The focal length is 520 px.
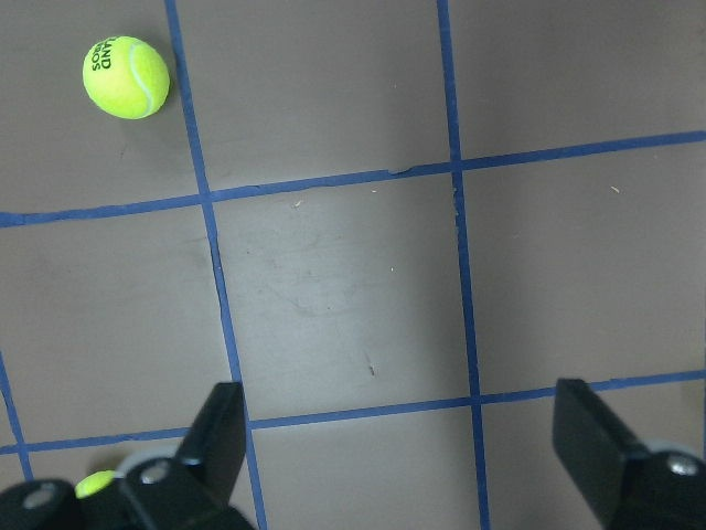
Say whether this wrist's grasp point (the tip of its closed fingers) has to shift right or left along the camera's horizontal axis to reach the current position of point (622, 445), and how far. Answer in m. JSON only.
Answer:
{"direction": "right", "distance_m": 0.043}

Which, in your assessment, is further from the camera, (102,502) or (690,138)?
(690,138)

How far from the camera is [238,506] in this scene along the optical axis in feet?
1.822

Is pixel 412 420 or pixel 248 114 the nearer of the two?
pixel 248 114

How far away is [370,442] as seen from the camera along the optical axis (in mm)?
540

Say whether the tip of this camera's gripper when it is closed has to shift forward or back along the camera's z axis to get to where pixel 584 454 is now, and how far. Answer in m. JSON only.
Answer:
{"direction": "back", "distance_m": 0.035}

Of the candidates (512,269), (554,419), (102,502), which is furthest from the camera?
(512,269)

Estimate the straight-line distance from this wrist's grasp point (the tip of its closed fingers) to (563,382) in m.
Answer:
0.048

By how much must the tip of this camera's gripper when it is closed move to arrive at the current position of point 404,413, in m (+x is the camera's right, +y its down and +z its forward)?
(0.032, 0.116, 0.374)

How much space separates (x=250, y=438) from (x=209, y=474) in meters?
0.458

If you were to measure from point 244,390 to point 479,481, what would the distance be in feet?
0.875

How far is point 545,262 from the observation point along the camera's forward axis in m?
0.501

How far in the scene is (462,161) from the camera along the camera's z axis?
482 millimetres

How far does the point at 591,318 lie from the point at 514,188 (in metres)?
0.154

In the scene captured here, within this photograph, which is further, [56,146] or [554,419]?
[56,146]

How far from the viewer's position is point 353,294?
50.8 centimetres

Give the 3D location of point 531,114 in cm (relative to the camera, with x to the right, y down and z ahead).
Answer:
(15.5, -13.7, 47.4)

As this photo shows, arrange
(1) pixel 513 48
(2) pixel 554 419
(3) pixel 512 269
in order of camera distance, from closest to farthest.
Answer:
(2) pixel 554 419, (1) pixel 513 48, (3) pixel 512 269

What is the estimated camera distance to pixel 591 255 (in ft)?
1.640

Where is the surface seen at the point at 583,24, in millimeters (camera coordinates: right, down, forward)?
(197, -213, 458)

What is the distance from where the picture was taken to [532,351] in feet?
1.706

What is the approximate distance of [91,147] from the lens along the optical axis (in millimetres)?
480

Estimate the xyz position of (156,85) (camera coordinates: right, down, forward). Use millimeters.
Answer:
(-171, -148, 428)

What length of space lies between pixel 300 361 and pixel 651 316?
1.158 ft

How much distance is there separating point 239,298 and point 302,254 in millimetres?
77

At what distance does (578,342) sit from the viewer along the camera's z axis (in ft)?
1.699

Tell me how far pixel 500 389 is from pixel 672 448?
0.651ft
